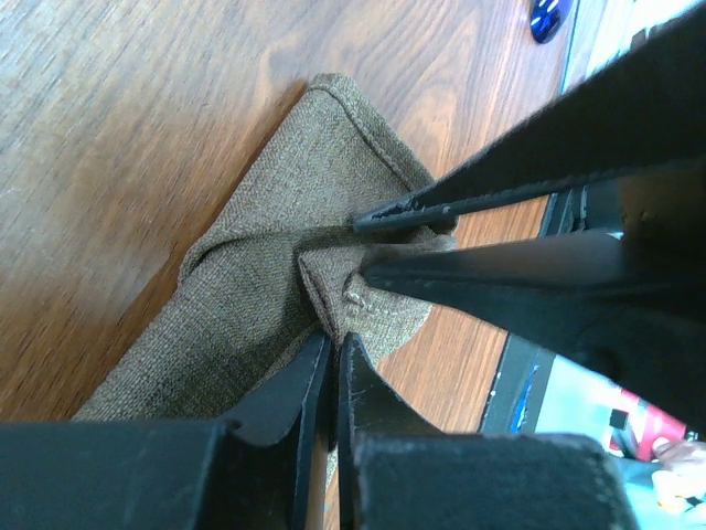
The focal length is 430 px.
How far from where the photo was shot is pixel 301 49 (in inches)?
5.53

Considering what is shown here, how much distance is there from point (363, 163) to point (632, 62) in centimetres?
9.4

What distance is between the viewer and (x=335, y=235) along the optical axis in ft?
0.46

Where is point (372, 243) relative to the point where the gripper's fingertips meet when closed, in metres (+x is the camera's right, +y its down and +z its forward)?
(0.012, -0.033, 0.004)

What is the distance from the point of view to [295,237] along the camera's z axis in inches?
5.13

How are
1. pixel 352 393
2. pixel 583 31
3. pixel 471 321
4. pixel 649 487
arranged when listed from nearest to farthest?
pixel 352 393
pixel 471 321
pixel 583 31
pixel 649 487

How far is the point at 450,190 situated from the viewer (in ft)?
0.34

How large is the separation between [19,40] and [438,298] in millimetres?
109

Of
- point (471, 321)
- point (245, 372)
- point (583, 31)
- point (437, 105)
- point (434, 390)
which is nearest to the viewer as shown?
point (245, 372)

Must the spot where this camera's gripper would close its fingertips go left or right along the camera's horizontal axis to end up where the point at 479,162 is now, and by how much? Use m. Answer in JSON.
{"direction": "right", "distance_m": 0.035}

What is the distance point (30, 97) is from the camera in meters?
0.09

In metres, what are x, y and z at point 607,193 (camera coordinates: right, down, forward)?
(0.205, -0.062, 0.353)

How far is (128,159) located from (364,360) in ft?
0.25

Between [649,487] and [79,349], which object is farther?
[649,487]

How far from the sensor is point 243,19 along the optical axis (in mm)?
123

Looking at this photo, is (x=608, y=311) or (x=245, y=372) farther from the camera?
(x=245, y=372)

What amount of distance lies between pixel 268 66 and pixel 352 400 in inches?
4.06

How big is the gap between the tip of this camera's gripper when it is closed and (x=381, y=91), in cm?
10.1

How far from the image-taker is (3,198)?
0.284ft

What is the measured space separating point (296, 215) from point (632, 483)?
38.35 inches

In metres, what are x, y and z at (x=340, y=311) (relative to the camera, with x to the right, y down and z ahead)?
(-0.006, 0.013, 0.134)

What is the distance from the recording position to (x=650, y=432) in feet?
2.81

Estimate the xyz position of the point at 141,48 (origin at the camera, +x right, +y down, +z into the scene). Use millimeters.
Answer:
(-53, -54, 103)

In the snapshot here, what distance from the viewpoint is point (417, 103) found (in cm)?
19.5

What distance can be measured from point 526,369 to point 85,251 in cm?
32.9

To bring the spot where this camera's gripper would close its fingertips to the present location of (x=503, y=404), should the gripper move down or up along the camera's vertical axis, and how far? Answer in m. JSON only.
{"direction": "down", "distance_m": 0.077}

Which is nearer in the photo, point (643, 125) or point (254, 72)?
point (643, 125)
